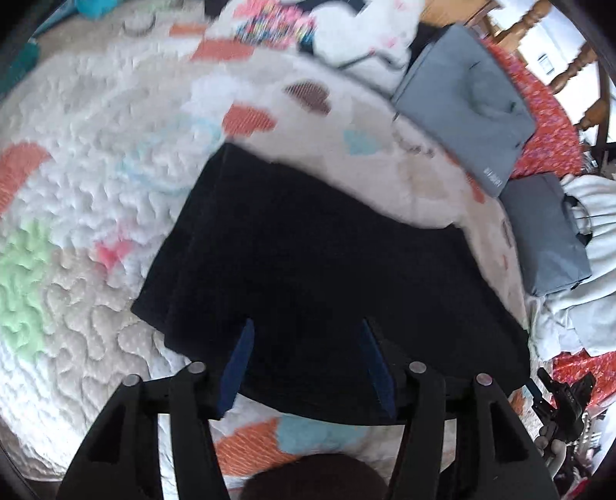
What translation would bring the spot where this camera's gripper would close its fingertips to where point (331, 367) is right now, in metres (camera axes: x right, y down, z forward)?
(0.017, 0.039, 0.019)

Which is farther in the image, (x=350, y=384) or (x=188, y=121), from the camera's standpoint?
(x=188, y=121)

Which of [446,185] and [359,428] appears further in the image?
[446,185]

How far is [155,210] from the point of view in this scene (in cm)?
13.9

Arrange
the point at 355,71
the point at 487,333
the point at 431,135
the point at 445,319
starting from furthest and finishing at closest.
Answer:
the point at 431,135
the point at 355,71
the point at 487,333
the point at 445,319

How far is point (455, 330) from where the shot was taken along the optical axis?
217mm

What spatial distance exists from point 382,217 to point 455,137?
1.202 ft

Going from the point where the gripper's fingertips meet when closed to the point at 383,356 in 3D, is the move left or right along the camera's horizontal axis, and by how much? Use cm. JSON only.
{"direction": "right", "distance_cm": 2.9}

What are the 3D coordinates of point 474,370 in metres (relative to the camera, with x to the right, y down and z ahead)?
(0.210, 0.140, 0.217)

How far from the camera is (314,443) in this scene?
138 mm

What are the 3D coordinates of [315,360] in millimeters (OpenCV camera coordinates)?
(6, 68, 147)

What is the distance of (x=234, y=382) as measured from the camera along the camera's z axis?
0.08 metres

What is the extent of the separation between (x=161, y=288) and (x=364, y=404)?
16.2 centimetres

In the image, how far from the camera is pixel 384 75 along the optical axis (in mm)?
319

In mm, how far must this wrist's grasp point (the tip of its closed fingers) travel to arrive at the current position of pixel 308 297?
29

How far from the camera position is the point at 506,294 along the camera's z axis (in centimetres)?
34.2

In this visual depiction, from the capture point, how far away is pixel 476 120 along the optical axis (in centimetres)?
34.8

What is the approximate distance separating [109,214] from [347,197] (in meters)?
0.19

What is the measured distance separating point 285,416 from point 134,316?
0.377ft

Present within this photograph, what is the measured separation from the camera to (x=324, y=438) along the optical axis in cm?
14.1

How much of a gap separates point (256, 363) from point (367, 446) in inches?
5.18

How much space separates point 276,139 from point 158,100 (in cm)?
13.9

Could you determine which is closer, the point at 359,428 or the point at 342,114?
the point at 359,428

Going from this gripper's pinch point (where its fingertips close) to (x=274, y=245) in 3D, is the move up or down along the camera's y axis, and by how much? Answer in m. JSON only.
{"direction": "up", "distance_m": 0.044}

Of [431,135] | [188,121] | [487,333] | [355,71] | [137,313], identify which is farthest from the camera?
[431,135]

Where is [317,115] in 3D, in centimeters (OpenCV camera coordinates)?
(1.3, -18.3, 26.5)

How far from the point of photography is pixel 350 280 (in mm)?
176
